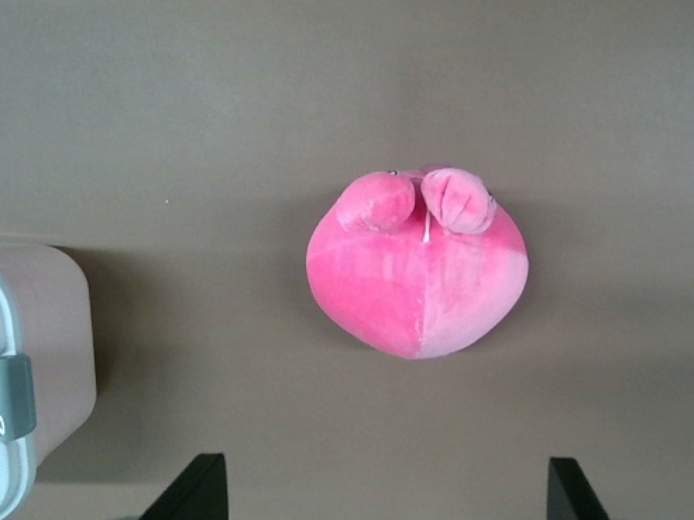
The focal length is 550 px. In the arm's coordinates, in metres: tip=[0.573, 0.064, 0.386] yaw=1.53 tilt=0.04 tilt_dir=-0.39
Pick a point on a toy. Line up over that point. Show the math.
Toy: at (419, 267)
Spot straight below the gripper: (415, 302)
Gap right in the picture ≈ 0.004 m
Gap up in the picture ≈ 0.027 m
Picture right, in the arm's axes = (cos(yaw), sin(yaw)) = (cos(1.53), sin(1.53)) = (0.041, 0.999)
Picture up, in the arm's axes = (-sin(yaw), cos(yaw)) = (-0.999, 0.041)
Move = gap right * picture right + gap up * picture up = 0.004 * (0.041, 0.999) + 0.027 * (-0.999, 0.041) = (-0.027, 0.005) m
Target = tip + move = (0.573, 0.064) + (-0.027, 0.005) = (0.546, 0.069) m
Length of the move = sqrt((-0.027)^2 + 0.005^2) = 0.027 m
Lined up to begin with (within 0.02 m)? 0.027 >= 0.02, so no
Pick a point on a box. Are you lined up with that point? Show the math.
Box: at (24, 384)
Spot straight below the gripper: (415, 302)
Gap right in the picture ≈ -0.304 m
Gap up in the picture ≈ -0.062 m
Picture right, in the arm's axes = (cos(yaw), sin(yaw)) = (cos(1.53), sin(1.53)) = (0.041, 0.999)
Picture up, in the arm's axes = (-sin(yaw), cos(yaw)) = (-0.999, 0.041)
Move = gap right * picture right + gap up * picture up = -0.304 * (0.041, 0.999) + (-0.062) * (-0.999, 0.041) = (0.049, -0.306) m
Target = tip + move = (0.573, 0.064) + (0.049, -0.306) = (0.622, -0.242) m
Length of the move = sqrt(0.049^2 + (-0.306)^2) = 0.310 m
Lined up (within 0.02 m)? 0.310 >= 0.02, so no
